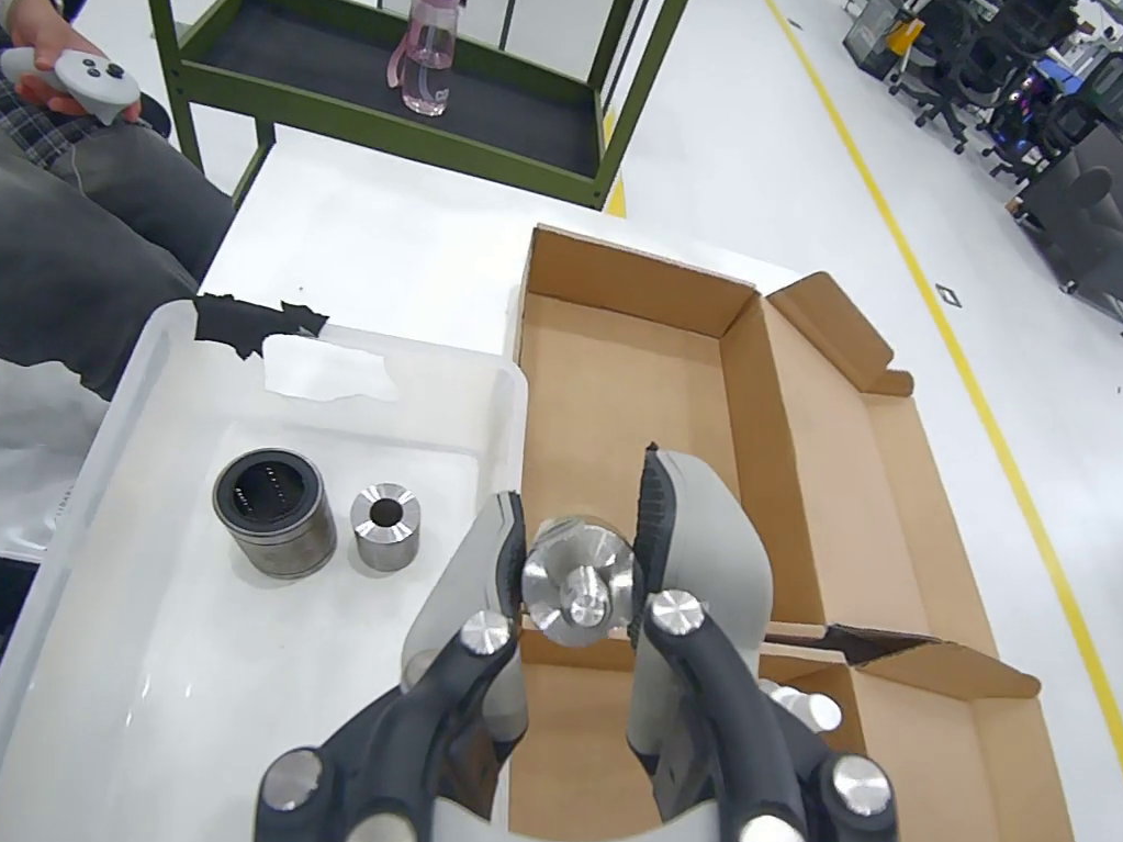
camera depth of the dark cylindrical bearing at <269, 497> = 300 mm
